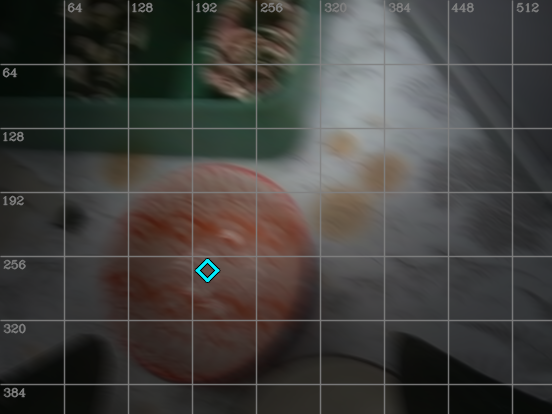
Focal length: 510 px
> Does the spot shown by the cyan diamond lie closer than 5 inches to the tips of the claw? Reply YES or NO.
NO
